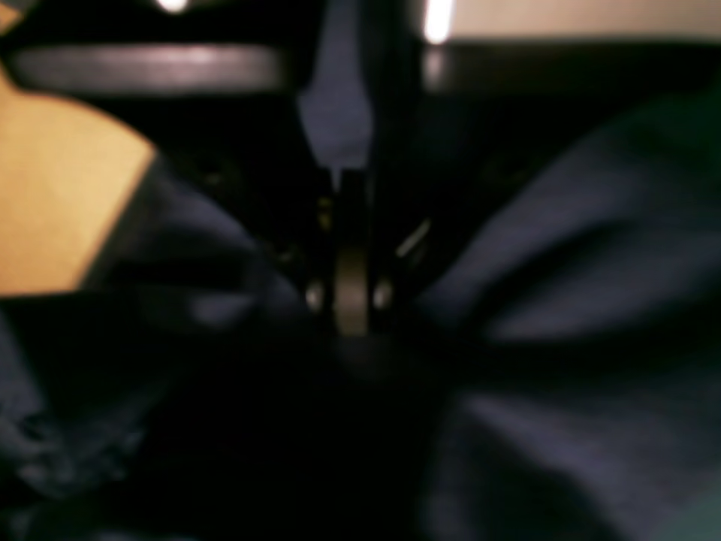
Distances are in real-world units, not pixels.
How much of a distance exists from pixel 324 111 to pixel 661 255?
11.2 cm

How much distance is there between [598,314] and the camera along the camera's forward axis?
11.4cm

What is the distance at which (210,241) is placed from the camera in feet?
0.48

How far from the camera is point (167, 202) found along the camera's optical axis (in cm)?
15.3

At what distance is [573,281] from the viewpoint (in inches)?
4.59

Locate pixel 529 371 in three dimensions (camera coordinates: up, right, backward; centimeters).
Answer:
(-3.0, 5.0, -11.7)

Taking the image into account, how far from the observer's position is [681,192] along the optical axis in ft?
0.37

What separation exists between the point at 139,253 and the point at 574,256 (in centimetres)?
15.7

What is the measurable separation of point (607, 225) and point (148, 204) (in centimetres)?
16.1

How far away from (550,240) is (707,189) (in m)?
0.04

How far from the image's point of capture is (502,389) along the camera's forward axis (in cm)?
11.8

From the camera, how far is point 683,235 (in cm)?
11.1

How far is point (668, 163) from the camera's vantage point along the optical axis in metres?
0.11

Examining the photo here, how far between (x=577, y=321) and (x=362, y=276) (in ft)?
0.22

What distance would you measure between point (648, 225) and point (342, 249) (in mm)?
87

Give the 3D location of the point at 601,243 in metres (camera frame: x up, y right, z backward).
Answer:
(0.008, 0.070, -0.116)

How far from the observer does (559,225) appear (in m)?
0.12

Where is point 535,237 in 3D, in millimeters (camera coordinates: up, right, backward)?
(10, 53, -120)
